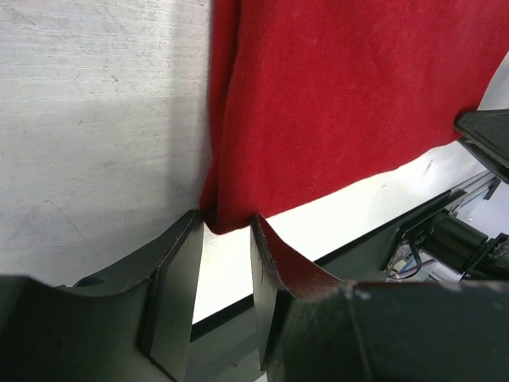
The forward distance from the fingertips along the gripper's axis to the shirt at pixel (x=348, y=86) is 6.4 cm.
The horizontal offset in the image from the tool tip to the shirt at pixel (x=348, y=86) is 6.1 cm right.
